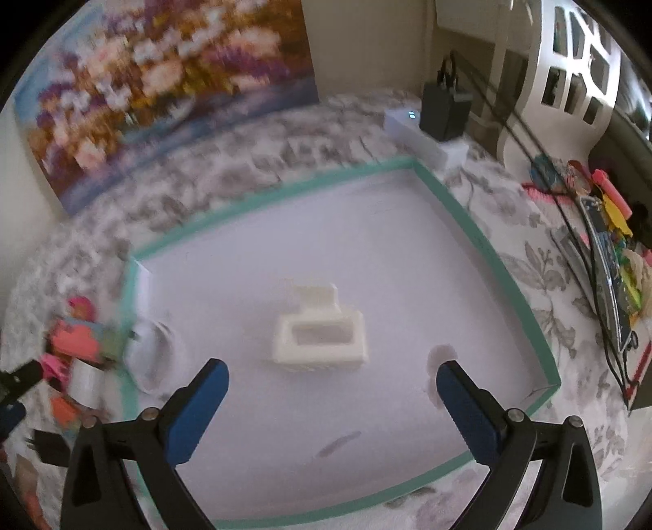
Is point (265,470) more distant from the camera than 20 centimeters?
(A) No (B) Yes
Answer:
(A)
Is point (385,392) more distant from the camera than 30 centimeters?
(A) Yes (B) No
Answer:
(B)
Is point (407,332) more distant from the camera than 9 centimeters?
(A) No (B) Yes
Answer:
(B)
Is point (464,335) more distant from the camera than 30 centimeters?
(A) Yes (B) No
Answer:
(B)
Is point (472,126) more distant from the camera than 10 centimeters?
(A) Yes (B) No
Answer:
(A)
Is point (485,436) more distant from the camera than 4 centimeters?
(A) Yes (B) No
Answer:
(A)
